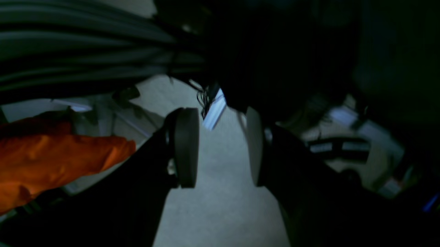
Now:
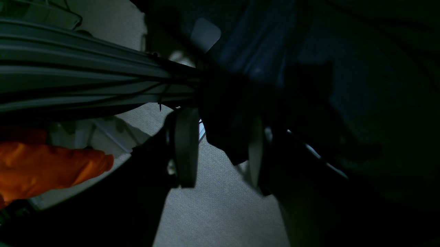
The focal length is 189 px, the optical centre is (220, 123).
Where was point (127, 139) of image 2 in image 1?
[147, 125]
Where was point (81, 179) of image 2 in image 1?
[108, 165]
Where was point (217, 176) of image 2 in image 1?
[238, 154]
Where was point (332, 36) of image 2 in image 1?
out of view
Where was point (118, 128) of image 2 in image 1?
[136, 115]
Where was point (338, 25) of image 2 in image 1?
out of view
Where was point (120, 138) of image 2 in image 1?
[140, 124]
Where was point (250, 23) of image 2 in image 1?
out of view
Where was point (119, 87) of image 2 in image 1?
[119, 55]
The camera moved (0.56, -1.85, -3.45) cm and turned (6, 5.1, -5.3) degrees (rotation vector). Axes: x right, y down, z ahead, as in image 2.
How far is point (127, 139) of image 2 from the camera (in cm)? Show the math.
Match in image 1: (147, 125)
Lens distortion: small
Corrected for the turn = (147, 125) rotated by (-6, -5.1, 5.3) degrees = (126, 137)
Parallax in y = 137 − 139 = -2 px, too small to triangulate
Depth by eye ≈ 134.5 cm
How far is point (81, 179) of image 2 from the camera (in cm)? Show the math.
Match in image 1: (108, 165)
Lens distortion: small
Corrected for the turn = (108, 165) rotated by (-6, -5.1, 5.3) degrees = (76, 177)
Parallax in x = 76 − 81 = -5 px, too small to triangulate
Depth by eye ≈ 71.4 cm
